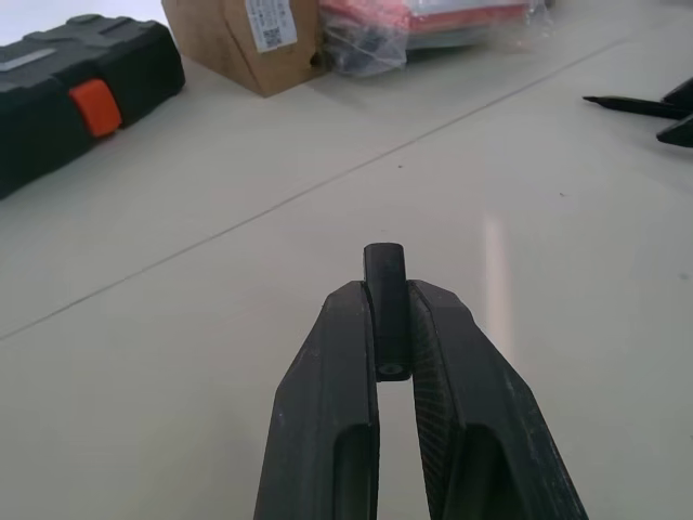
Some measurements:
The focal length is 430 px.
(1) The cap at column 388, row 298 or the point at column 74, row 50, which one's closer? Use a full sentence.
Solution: Looking at the point at column 74, row 50 and the cap at column 388, row 298, the camera sits closer to the cap at column 388, row 298.
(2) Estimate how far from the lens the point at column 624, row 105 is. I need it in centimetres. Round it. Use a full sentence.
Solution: The point at column 624, row 105 sits 35 cm from the camera.
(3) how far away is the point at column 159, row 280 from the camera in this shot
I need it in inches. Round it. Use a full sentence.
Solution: Seen from the camera, the point at column 159, row 280 lies at a depth of 10 in.
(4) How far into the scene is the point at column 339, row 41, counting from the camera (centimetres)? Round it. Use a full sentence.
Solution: The distance from the camera to the point at column 339, row 41 is 41 cm.
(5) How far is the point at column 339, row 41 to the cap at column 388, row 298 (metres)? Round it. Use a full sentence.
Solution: The vector from the point at column 339, row 41 to the cap at column 388, row 298 has a length of 0.39 m.
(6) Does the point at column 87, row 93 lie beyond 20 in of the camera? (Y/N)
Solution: N
